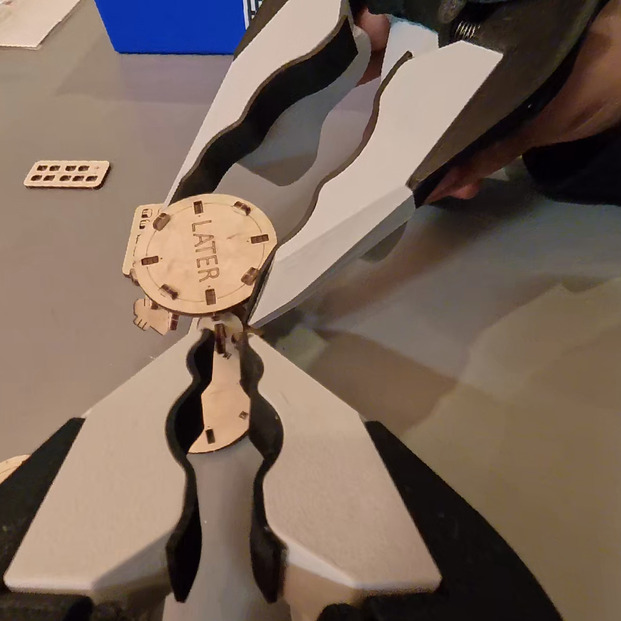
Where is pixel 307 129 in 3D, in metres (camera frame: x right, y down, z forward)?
(-0.004, -0.074, 0.202)

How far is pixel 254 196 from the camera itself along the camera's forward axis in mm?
267

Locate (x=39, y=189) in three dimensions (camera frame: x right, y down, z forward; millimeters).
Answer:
(-176, -78, 272)

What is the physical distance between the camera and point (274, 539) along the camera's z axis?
6.6 cm

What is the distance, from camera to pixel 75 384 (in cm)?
18.7

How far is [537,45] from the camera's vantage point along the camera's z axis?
0.141m

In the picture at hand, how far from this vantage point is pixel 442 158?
141 mm

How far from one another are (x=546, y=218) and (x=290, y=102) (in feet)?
0.486

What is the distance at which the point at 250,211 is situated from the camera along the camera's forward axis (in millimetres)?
169

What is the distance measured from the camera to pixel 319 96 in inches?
7.54

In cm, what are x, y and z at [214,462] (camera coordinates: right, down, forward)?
(-4.0, 6.2, 16.7)

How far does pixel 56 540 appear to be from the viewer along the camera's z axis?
0.059m

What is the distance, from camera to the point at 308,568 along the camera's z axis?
0.063 metres
